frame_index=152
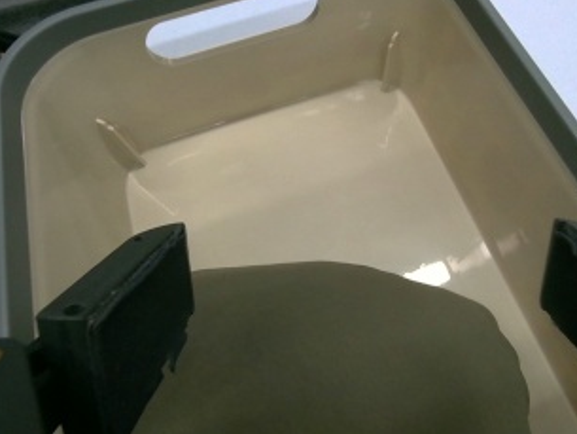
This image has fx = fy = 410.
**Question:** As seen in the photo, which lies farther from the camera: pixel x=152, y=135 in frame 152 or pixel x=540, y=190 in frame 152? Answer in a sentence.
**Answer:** Pixel x=152, y=135 in frame 152 is farther.

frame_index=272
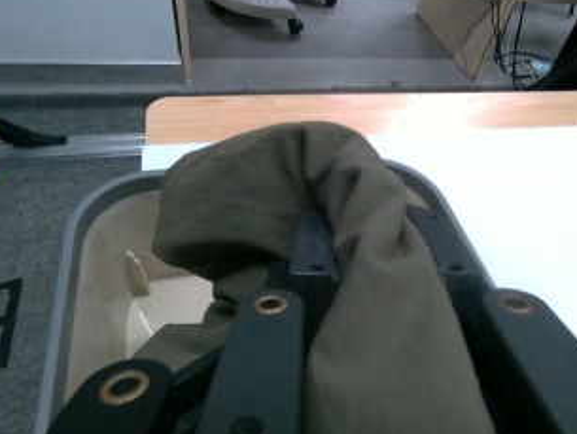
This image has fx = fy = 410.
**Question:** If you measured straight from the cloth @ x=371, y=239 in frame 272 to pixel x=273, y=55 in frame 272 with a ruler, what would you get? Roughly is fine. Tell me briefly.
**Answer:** About 65 in apart.

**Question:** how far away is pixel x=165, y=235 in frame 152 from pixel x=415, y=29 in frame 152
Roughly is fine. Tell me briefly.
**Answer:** roughly 7 in

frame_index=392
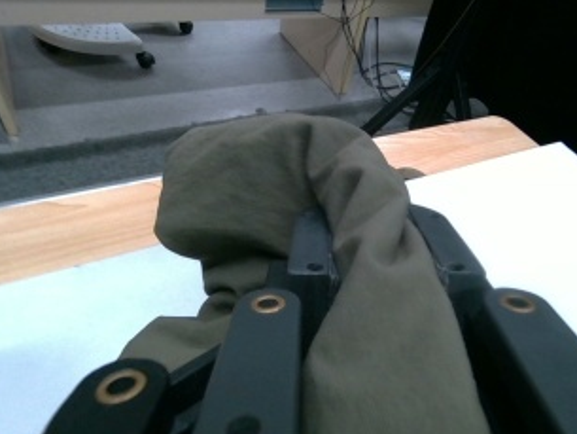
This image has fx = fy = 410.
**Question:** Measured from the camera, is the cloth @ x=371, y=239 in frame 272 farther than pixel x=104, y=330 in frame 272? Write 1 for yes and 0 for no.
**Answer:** 0

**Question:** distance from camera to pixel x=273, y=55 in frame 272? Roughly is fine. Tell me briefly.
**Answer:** About 63 in from the camera.

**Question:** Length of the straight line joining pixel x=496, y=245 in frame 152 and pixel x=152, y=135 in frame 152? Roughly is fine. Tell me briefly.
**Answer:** Looks like 8 in.

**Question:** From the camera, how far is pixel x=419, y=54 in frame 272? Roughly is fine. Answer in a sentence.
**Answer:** That's 68 in.

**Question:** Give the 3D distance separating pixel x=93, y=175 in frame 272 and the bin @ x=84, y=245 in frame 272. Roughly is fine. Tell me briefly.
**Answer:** Estimated: 41 in.

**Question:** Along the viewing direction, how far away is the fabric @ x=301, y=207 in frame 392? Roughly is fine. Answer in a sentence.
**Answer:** It's about 4 in away.

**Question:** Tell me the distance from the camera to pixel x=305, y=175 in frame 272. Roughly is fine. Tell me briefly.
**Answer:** About 4 in from the camera.

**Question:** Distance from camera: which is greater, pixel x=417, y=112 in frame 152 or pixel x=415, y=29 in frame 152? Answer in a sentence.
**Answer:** Pixel x=417, y=112 in frame 152 is deeper.

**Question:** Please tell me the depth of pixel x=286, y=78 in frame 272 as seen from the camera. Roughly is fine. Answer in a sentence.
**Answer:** That's 60 in.

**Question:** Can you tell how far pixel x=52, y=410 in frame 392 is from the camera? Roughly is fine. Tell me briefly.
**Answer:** About 10 in from the camera.

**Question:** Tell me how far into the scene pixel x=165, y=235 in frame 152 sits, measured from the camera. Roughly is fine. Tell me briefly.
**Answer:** 3 in.

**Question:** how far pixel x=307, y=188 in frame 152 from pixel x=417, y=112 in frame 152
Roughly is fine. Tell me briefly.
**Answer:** Just about 3 in.

